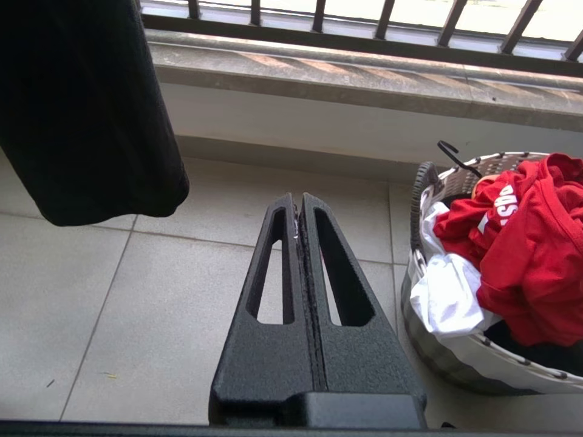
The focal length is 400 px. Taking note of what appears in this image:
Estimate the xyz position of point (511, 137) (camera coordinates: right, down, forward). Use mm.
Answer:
(477, -177, 896)

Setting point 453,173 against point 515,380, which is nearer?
point 515,380

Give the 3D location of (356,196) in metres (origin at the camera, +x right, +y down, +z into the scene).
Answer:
(0.161, -0.055, 1.019)

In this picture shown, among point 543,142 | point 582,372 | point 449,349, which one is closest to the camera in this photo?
point 582,372

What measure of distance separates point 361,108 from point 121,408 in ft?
2.503

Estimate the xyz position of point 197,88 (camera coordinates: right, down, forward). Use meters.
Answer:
(-0.210, -0.285, 0.852)

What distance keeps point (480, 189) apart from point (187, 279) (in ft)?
1.930

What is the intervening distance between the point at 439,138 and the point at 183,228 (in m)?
0.622

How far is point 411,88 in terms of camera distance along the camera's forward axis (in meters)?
0.828

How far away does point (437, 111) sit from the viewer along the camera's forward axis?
2.783 ft

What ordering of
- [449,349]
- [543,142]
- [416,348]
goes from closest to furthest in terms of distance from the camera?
[449,349], [416,348], [543,142]

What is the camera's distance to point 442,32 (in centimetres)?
80.5

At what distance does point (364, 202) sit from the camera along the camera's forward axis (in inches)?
39.85

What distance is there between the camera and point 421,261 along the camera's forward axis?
1.770 feet

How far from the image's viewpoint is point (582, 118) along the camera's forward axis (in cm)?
83.2

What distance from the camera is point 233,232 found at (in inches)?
36.30

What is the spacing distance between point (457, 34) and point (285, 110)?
386mm

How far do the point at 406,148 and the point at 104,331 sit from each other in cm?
77.8

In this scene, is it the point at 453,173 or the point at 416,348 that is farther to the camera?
the point at 416,348

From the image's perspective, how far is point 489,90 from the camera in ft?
2.771

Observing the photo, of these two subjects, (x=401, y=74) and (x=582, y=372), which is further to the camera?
(x=401, y=74)

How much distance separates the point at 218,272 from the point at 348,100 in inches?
18.18

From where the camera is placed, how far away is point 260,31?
0.818 metres
